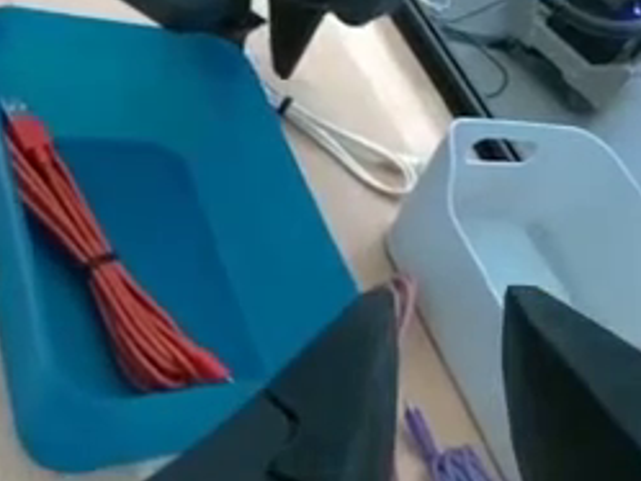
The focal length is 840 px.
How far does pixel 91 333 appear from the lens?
34.6 centimetres

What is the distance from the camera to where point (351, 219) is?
472mm

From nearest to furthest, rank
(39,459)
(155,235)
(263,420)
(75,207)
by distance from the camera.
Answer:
(263,420) < (39,459) < (75,207) < (155,235)

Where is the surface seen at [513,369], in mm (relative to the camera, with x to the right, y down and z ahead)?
(23, 15, 97)

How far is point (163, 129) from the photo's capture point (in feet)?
1.384

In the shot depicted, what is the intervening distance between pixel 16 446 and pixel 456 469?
18.5 centimetres

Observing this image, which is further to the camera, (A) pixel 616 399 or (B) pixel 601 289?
(B) pixel 601 289

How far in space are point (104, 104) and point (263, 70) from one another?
14.5 centimetres

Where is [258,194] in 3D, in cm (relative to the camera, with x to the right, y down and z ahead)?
(-2.8, -2.2, 38.6)

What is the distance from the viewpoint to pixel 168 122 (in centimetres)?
41.9

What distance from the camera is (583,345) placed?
84 mm

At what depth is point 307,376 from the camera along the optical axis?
7.7 centimetres

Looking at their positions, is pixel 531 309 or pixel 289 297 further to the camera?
pixel 289 297

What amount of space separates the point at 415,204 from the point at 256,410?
14.77 inches

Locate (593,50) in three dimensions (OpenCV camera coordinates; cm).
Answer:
(88.1, -61.3, 258.9)

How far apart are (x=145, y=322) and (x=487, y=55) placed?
96.46 inches

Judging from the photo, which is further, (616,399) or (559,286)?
(559,286)

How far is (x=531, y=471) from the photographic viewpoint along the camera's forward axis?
0.302 ft

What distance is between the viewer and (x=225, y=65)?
1.314 feet

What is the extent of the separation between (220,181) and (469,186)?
0.516ft

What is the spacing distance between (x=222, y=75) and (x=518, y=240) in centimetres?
22.6

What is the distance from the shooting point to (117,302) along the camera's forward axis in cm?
34.2

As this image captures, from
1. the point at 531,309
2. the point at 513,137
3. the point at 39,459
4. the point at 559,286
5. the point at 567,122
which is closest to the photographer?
the point at 531,309
